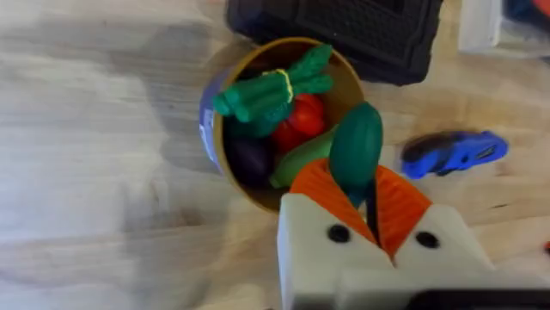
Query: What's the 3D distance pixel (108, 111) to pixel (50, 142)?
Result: roughly 0.050 m
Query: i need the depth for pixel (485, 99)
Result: Approximately 0.512 m.
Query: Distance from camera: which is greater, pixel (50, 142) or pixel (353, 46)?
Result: Pixel (353, 46).
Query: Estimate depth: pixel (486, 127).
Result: 0.527 m or so.
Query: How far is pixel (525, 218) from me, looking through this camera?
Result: Roughly 0.640 m.
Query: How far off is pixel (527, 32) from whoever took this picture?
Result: Its depth is about 0.447 m.
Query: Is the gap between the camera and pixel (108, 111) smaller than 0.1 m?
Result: No
